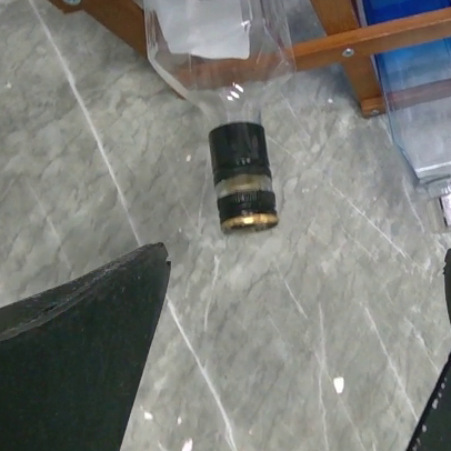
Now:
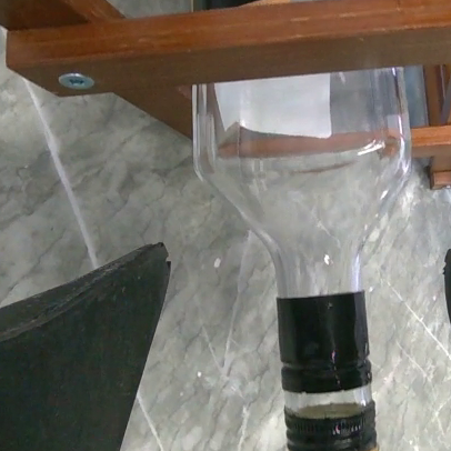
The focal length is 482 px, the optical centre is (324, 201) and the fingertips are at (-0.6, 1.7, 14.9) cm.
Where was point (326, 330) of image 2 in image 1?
[237, 141]
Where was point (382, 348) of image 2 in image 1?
[328, 230]
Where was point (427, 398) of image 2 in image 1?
[373, 272]
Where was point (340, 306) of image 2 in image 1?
[248, 130]
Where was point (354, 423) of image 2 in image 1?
[256, 195]
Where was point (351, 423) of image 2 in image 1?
[253, 194]
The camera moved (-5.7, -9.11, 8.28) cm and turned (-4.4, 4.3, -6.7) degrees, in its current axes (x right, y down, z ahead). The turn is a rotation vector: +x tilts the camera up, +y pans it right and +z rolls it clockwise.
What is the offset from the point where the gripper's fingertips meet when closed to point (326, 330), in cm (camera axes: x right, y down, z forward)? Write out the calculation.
Same point in image 1: (237, 141)
Lens distortion: small
With the camera's turn undone = (237, 141) rotated by (4.4, -4.3, 6.7) degrees = (208, 89)
Disparity in y = 89 - 330 = -241 px
Pixels from centre = 89 - 201 = -112 px
Depth = (focal length * move down - pixels from centre * move ahead) / disparity = (482 * (-9.11) - (-112) * 8.28) / (-241) = (-4391.02 - (-927.36)) / (-241) = -3463.66 / (-241) = 14.4 cm
Right of the camera = (x - centre x) * depth / focal length = (326 - 324) * 14.4 / 482 = 0.1 cm
Down from the camera = (y - centre y) * depth / focal length = (330 - 201) * 14.4 / 482 = 3.9 cm
From the fingertips = (right, down, depth) - fingertips = (0.1, 3.9, 14.4) - (-0.6, 1.7, 14.9) = (0.7, 2.2, -0.5) cm
Between the fingers? yes
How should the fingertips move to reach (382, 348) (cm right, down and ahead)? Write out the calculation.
Same point in image 1: (328, 230)
Lens distortion: small
With the camera's turn undone = (328, 230) rotated by (4.4, -4.3, 6.7) degrees = (291, 191)
Disparity in y = 191 - 348 = -157 px
Pixels from centre = 191 - 201 = -10 px
Depth = (focal length * move down - pixels from centre * move ahead) / disparity = (482 * (-9.11) - (-10) * 8.28) / (-157) = (-4391.02 - (-82.8)) / (-157) = -4308.22 / (-157) = 27.4 cm
Right of the camera = (x - centre x) * depth / focal length = (382 - 324) * 27.4 / 482 = 3.3 cm
Down from the camera = (y - centre y) * depth / focal length = (348 - 201) * 27.4 / 482 = 8.4 cm
From the fingertips = (right, down, depth) - fingertips = (3.3, 8.4, 27.4) - (-0.6, 1.7, 14.9) = (3.9, 6.7, 12.5) cm
Between the fingers? no
